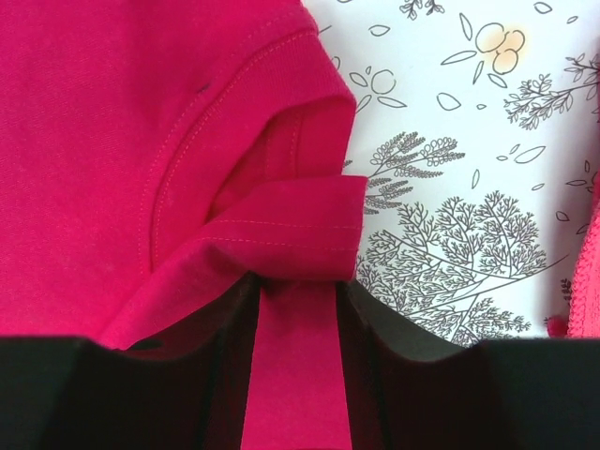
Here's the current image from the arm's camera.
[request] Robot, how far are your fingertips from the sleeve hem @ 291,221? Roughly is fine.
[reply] 33 millimetres.
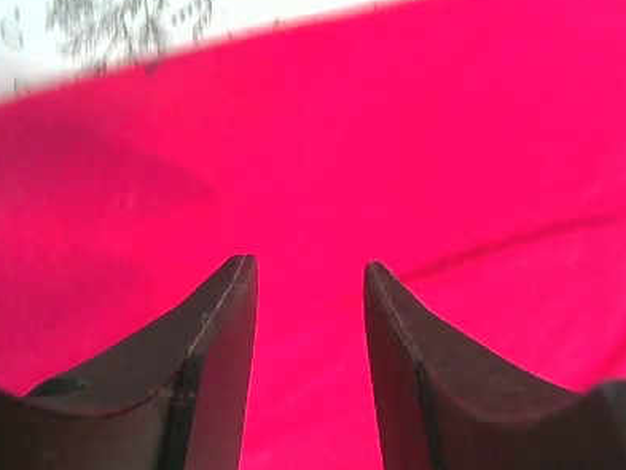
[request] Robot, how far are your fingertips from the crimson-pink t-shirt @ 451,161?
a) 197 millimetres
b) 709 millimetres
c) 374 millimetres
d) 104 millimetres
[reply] d
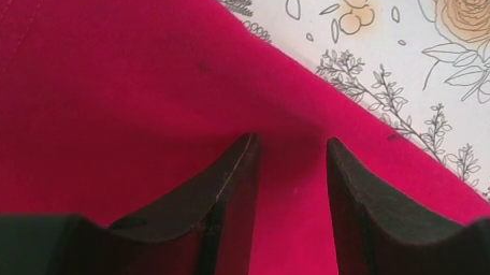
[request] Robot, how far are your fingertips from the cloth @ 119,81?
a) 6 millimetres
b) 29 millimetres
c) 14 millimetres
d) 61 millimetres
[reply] d
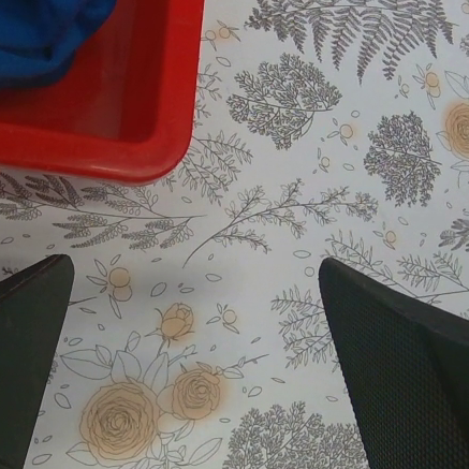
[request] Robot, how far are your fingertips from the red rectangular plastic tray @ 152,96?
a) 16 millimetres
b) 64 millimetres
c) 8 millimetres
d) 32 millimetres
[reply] b
